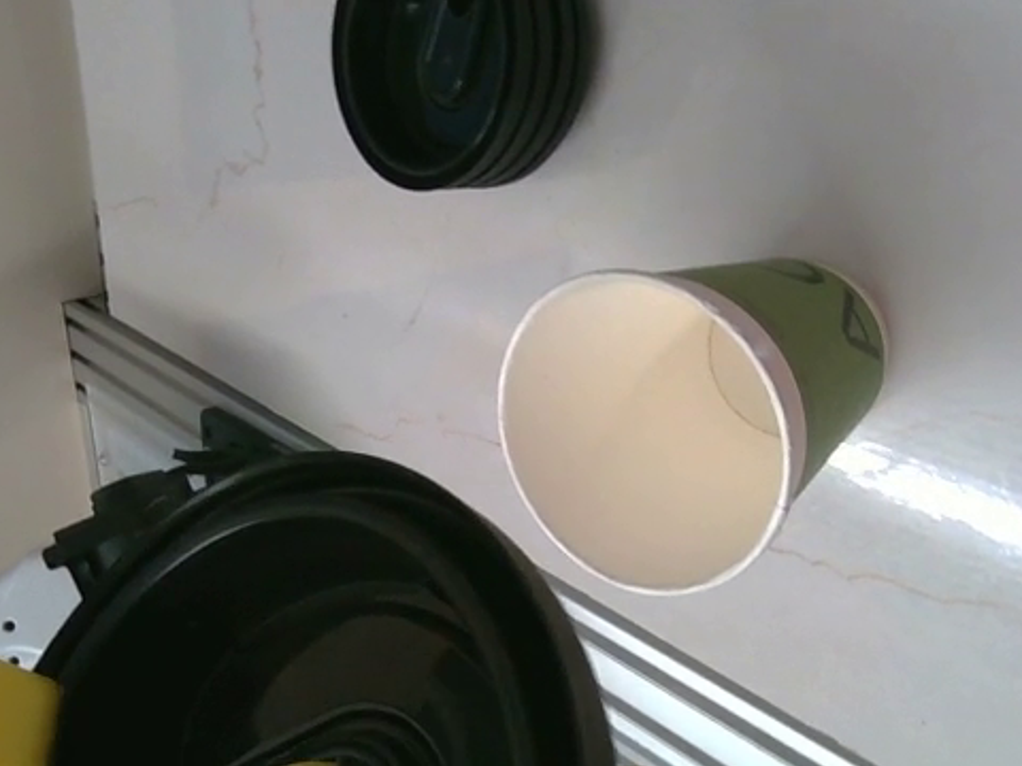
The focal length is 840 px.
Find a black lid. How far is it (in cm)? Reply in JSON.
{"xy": [460, 86], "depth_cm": 29.9}
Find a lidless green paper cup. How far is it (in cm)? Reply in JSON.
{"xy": [673, 405], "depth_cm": 29.4}
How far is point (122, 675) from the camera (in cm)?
13.1
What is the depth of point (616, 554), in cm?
24.3
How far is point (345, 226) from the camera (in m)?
0.43
